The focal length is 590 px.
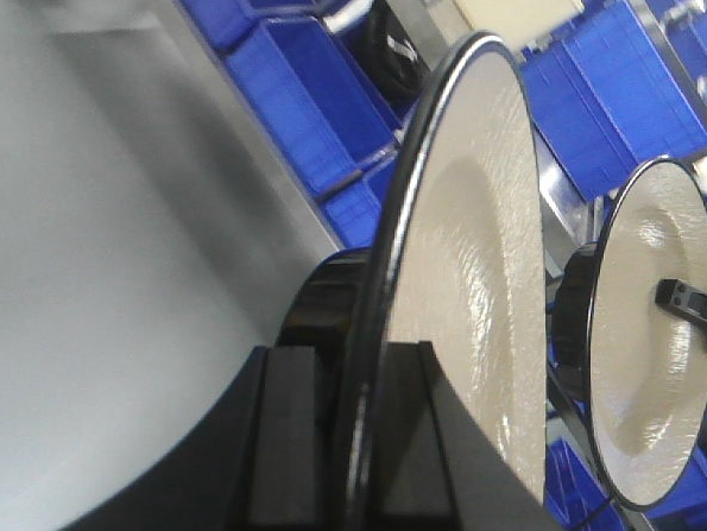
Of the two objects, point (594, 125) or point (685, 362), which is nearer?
point (685, 362)

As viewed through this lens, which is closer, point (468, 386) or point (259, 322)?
point (468, 386)

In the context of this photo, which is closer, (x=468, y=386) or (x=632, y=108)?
(x=468, y=386)

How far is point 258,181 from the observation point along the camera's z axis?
1.963 meters

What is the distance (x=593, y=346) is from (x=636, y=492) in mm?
106

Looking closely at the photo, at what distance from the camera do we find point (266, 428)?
0.284ft

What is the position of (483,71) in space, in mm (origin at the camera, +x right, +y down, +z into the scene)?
(36, -54, 162)

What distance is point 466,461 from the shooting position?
0.263 feet

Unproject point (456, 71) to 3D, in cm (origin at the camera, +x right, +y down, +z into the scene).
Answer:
(2.3, -4.2, 12.7)

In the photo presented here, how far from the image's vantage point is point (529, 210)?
244mm

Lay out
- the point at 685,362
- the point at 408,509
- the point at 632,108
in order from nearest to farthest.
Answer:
the point at 408,509, the point at 685,362, the point at 632,108

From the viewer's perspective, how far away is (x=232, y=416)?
0.289ft

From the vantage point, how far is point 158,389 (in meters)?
1.351

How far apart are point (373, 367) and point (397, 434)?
0.40 inches

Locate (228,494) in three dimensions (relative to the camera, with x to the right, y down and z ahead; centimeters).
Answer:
(-1.4, 2.7, 6.9)

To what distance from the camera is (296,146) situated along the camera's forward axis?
141.0cm

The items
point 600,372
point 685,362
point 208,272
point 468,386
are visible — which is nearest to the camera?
point 468,386

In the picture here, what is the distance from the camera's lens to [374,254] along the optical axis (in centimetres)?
9.7

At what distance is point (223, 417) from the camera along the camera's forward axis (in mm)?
88

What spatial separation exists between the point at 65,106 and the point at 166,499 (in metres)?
1.646

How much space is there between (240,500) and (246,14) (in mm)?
1374

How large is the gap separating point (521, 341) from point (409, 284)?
0.092m

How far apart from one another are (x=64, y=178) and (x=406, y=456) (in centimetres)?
149.7
